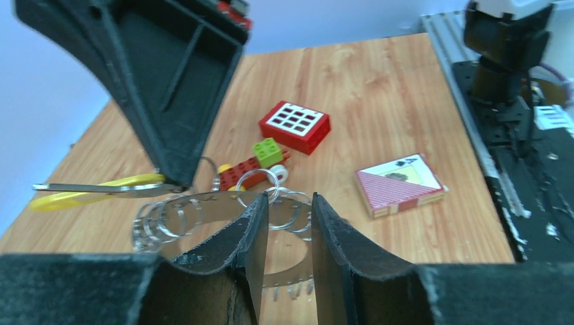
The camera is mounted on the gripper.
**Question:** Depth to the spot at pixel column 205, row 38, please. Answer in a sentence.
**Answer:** From the lens, the spot at pixel column 205, row 38 is about 15.5 centimetres away.

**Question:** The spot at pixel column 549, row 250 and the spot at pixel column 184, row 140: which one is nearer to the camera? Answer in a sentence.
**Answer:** Of the spot at pixel column 549, row 250 and the spot at pixel column 184, row 140, nearest the camera position is the spot at pixel column 184, row 140.

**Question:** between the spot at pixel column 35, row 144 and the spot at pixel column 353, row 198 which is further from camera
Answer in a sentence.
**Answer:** For the spot at pixel column 35, row 144 versus the spot at pixel column 353, row 198, the deeper object is the spot at pixel column 35, row 144.

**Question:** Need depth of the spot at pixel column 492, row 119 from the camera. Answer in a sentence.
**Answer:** Seen from the camera, the spot at pixel column 492, row 119 lies at a depth of 42.4 centimetres.

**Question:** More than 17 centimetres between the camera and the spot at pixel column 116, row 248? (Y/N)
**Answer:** Y

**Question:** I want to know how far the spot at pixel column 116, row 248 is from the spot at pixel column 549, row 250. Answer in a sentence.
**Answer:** The spot at pixel column 549, row 250 lies at a distance from the spot at pixel column 116, row 248 of about 51.9 centimetres.

